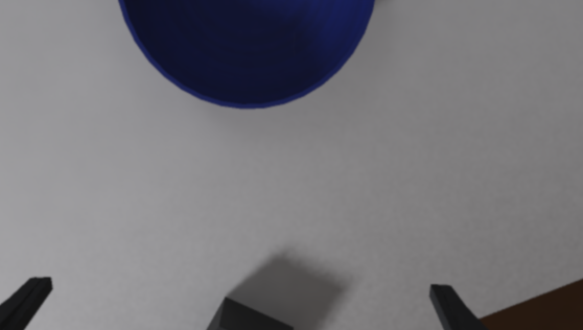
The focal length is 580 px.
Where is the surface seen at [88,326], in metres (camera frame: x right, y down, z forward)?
(-0.159, 0.126, 0.448)

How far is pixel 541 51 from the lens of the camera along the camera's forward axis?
370 millimetres

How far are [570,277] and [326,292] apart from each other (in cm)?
17.8

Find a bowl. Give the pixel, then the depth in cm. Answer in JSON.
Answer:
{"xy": [247, 12], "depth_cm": 36.0}

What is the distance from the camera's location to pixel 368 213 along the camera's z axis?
41.1 centimetres

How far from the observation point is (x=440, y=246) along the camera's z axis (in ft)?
1.375

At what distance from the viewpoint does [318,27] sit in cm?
35.4

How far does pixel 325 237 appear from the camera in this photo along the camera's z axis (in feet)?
1.371

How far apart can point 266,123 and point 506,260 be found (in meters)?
0.199

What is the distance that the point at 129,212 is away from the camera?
1.354ft

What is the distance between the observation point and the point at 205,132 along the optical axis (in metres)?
0.391

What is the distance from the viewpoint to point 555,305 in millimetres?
720

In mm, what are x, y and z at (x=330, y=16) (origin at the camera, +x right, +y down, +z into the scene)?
(23, -88, 349)
